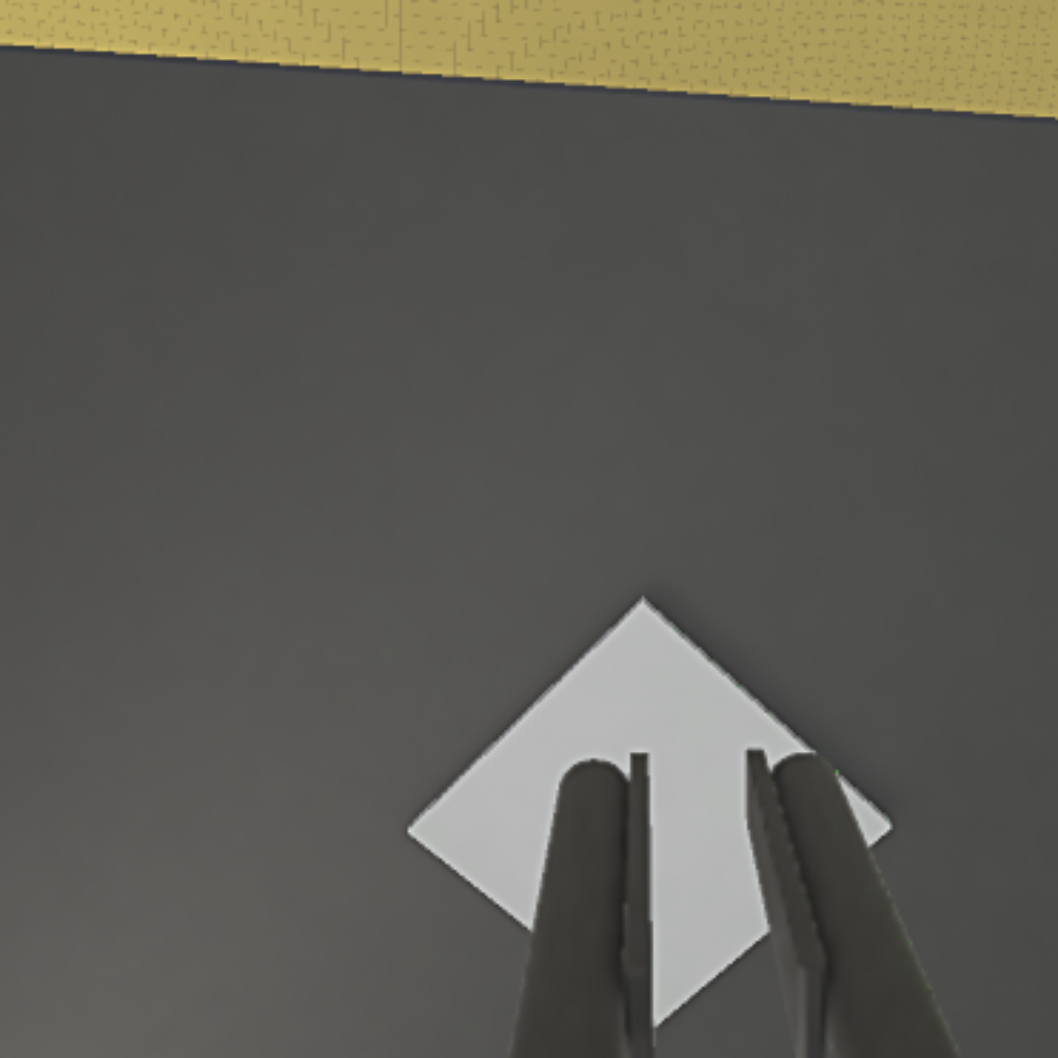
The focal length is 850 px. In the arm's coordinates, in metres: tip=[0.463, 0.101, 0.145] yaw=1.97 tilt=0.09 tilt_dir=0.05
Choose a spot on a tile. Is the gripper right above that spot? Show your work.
Tile: at (691, 794)
Where the gripper would land: (681, 490)
Gap right in the picture ≈ 0.001 m
Gap up in the picture ≈ -0.097 m
Picture right, in the arm's axes = (cos(yaw), sin(yaw)) = (cos(1.97), sin(1.97)) = (-0.389, 0.921)
Picture up, in the arm's axes = (-sin(yaw), cos(yaw)) = (-0.921, -0.389)
Move = gap right × picture right + gap up × picture up = 0.001 × (-0.389, 0.921) + (-0.097) × (-0.921, -0.389) = (0.089, 0.039) m
New position = tip + move = (0.463, 0.101) + (0.089, 0.039) = (0.552, 0.140) m
Length of the move = √(0.089² + 0.039²) = 0.097 m
Lined up (within 0.02 m)? 0.097 ≥ 0.02, so no
